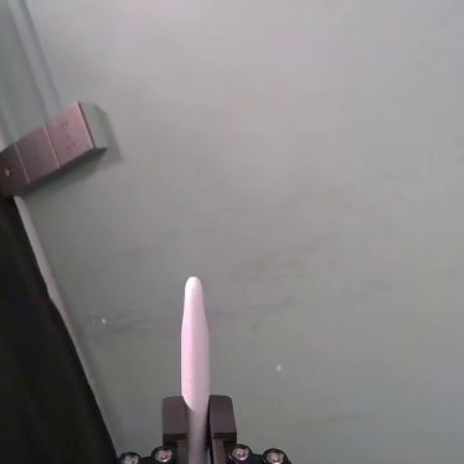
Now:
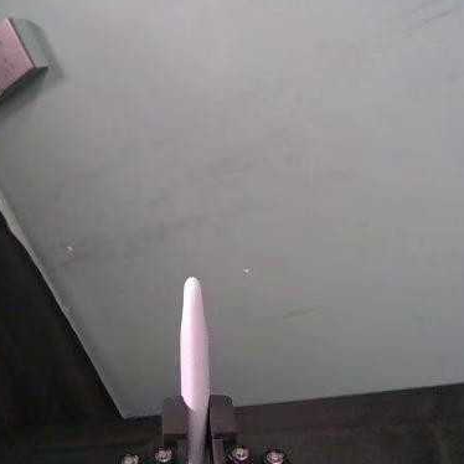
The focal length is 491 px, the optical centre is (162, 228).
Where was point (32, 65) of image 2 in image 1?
[93, 145]
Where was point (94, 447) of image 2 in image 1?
out of view
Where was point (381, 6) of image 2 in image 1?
[433, 132]
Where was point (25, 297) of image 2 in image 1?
[53, 364]
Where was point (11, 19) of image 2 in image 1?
[80, 103]
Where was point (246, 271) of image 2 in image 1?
[277, 368]
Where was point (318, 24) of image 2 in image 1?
[370, 141]
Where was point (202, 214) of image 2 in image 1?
[239, 306]
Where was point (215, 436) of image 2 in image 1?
on the gripper
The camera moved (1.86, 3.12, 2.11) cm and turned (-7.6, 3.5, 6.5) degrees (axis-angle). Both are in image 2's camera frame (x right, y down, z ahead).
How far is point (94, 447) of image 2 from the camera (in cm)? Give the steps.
Match in image 1: out of view, so can't triangulate
Depth by eye ~ 54.9 cm
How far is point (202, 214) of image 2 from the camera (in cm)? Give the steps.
Match in image 1: (239, 306)
Lens distortion: small
Without the rotation = (239, 306) rotated by (7.6, -3.5, -6.5) degrees = (212, 233)
Disparity in y = 233 - 214 = 19 px
Pixels from centre = 233 - 228 = 5 px
Depth = (focal length * move down - pixels from centre * move ahead) / disparity = (491 * 3.12 - 5 * 2.11) / 19 = (1531.92 - 10.55) / 19 = 1521.37 / 19 = 80.1 cm
